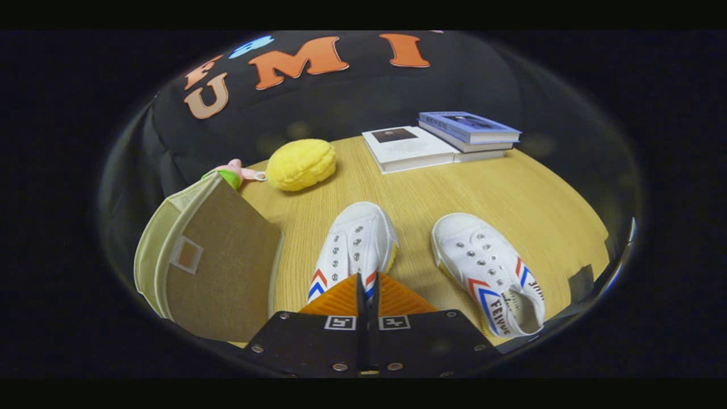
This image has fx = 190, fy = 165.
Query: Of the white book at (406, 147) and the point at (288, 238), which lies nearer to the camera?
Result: point at (288, 238)
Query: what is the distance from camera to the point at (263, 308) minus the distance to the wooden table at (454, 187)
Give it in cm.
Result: -13.4
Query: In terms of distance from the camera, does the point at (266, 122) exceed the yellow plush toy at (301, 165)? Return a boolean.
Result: true
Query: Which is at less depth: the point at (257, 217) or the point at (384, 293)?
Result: point at (384, 293)
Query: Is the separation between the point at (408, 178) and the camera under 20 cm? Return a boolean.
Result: false
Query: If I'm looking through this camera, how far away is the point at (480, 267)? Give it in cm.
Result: 14.7
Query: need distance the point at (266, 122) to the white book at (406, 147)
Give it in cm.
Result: 60.2
